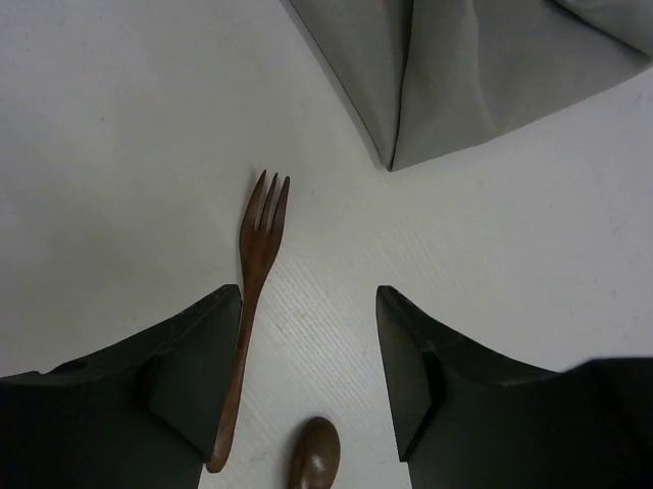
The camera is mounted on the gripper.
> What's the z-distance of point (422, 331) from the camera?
3.8 inches
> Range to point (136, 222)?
7.8 inches
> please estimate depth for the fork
8.7 inches
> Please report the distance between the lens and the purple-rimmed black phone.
This image doesn't seem to have a purple-rimmed black phone in it.
